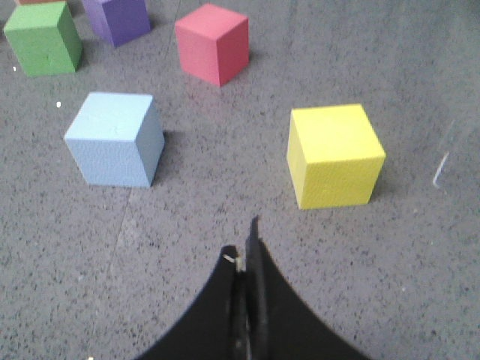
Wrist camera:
Someone who gets it right says the yellow cube near (335, 154) is on which side of the gripper in the camera view, left or right?
Answer:
right
After mirroring the image left-to-right, would the red cube near (212, 34) sit to the right or left of the blue block near (114, 138)?
Answer:
left
If a card slides sideways across the lens and the yellow cube near (335, 154) is still visible after the red cube near (212, 34) is hidden, which side did the card come from, right or left?
Answer:
left
